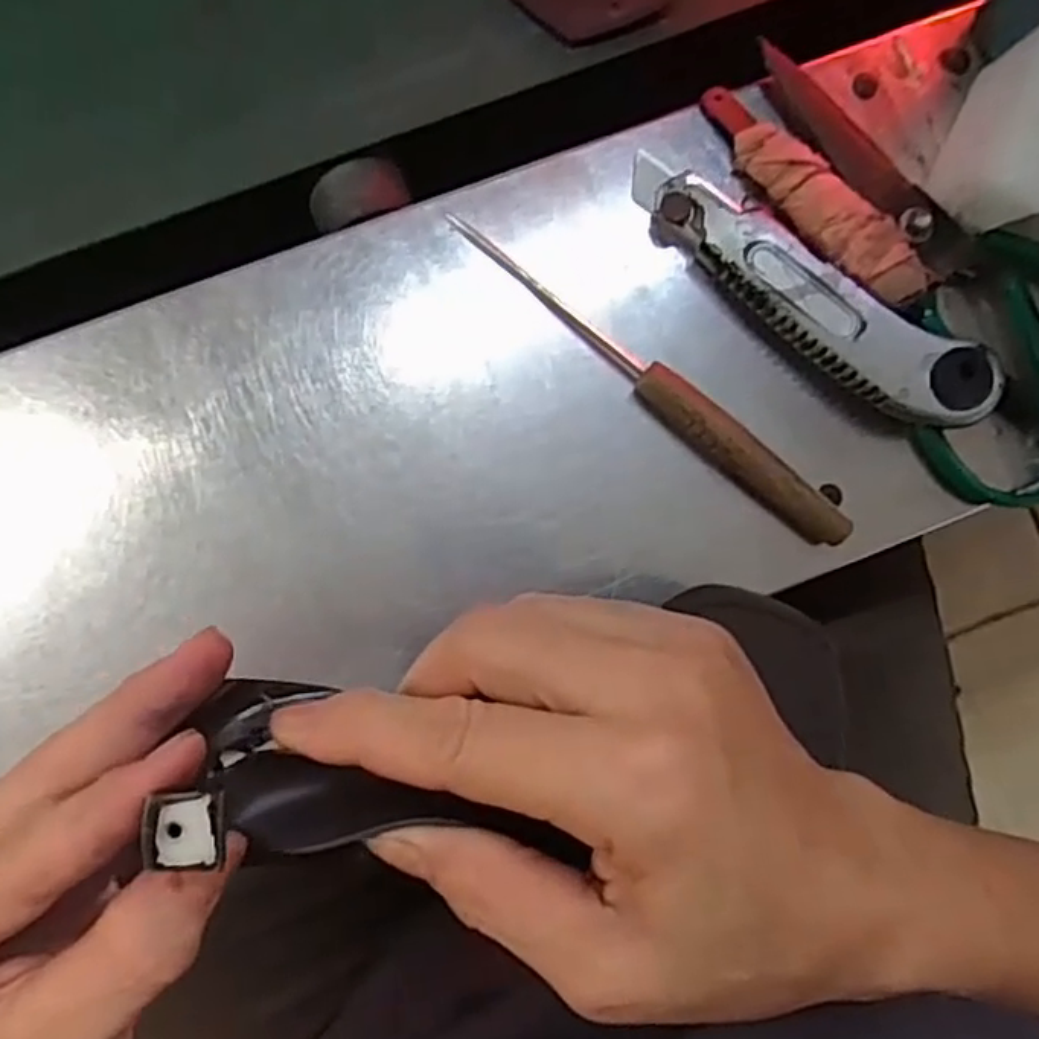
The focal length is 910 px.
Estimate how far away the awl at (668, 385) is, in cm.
35.7
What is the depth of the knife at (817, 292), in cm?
35.5
